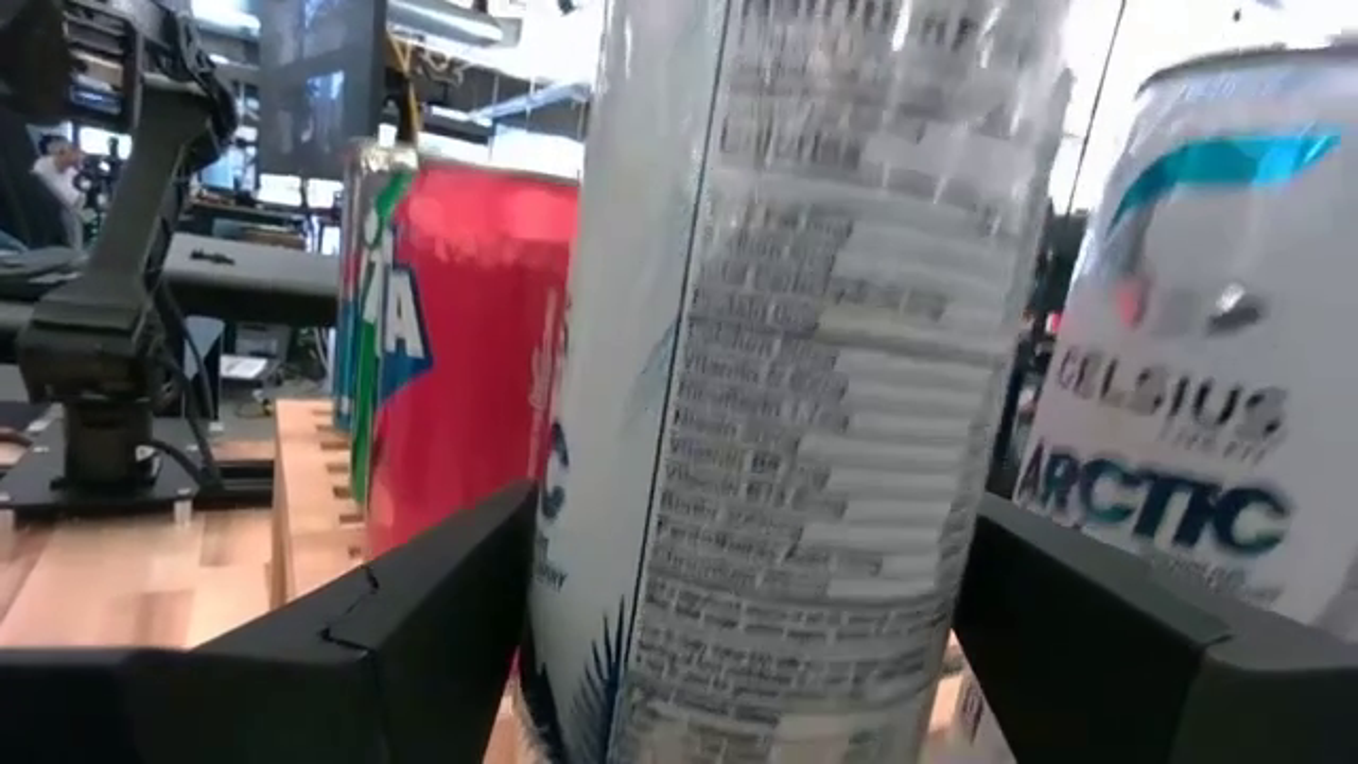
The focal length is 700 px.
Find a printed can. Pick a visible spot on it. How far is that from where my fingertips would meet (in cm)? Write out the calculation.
Where the fingertips would meet: pixel (742, 504), depth ~ 10.9 cm
Printed can: pixel (813, 202), depth ~ 6.4 cm
Ahead = object depth - fingertip depth = 6.4 - 10.9 = -4.5 cm
Right of the fingertips ~ 0.2 cm
Down from the fingertips ~ -3.5 cm
Straight-line distance = sqrt(ahead**2 + right**2 + down**2) = sqrt((-4.5)**2 + 0.2**2 + (-3.5)**2) = 5.7 cm
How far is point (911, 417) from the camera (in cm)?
6.9
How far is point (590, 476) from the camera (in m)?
0.08
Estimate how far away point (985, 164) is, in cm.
6.6
